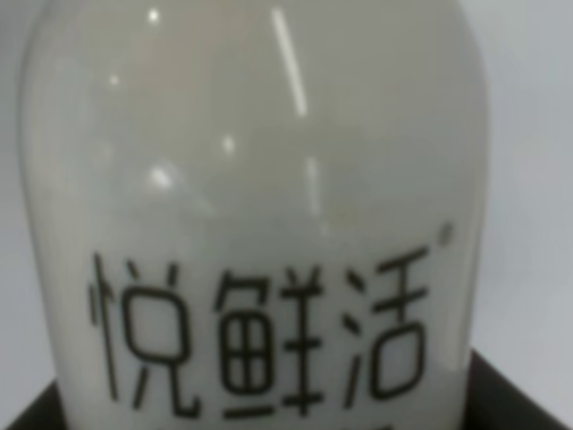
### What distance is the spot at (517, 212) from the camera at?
About 14.7 in from the camera.

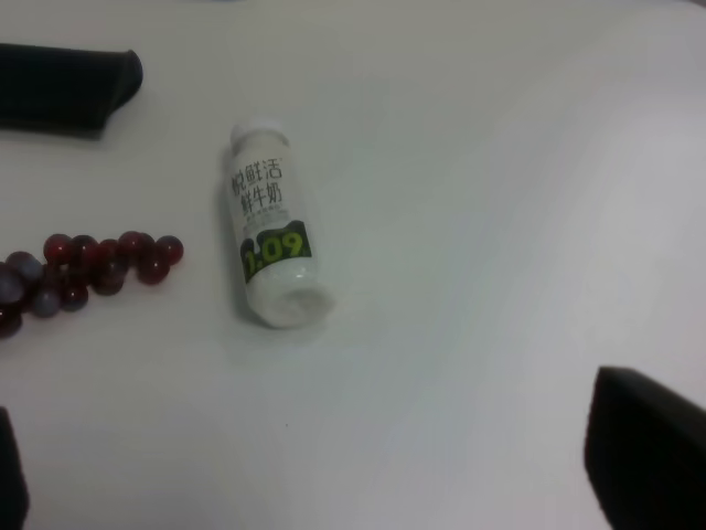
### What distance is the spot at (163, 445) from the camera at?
About 14.6 in from the camera.

